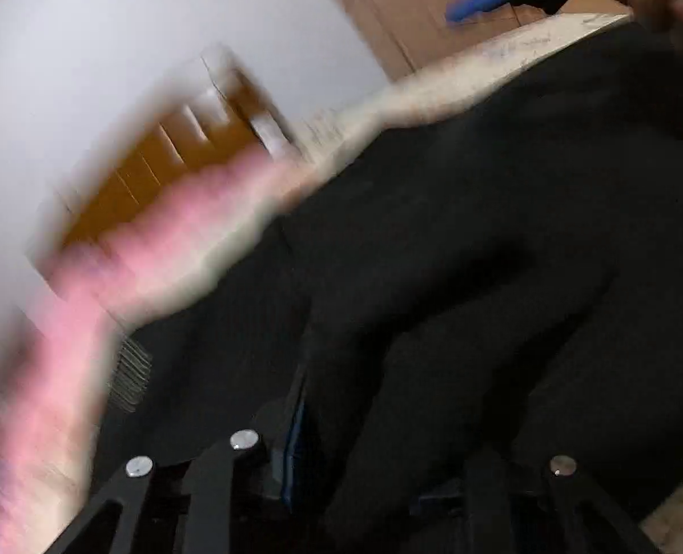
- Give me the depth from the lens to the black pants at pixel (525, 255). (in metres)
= 0.12
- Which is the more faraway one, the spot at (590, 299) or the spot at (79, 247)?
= spot at (79, 247)
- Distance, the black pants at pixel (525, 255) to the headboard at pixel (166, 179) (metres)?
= 1.81
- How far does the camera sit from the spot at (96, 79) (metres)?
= 1.36
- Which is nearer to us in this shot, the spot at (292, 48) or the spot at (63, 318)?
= spot at (63, 318)
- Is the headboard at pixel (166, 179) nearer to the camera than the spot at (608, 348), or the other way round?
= spot at (608, 348)
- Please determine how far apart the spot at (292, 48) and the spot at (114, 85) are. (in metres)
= 0.98
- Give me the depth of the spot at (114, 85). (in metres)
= 1.40
